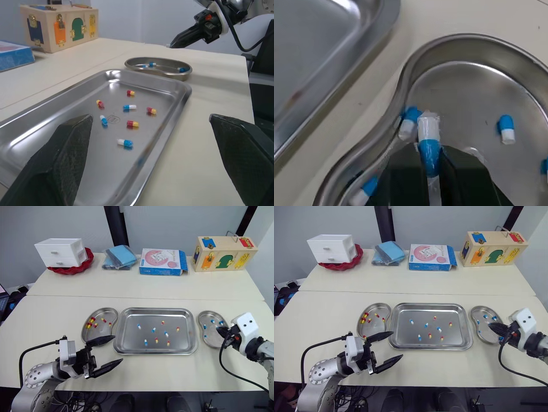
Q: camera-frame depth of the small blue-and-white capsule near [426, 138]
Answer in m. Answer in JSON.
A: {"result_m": 0.108}
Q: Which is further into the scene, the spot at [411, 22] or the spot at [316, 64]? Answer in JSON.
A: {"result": "spot at [411, 22]"}
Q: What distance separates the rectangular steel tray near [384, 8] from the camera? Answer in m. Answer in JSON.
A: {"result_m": 0.204}
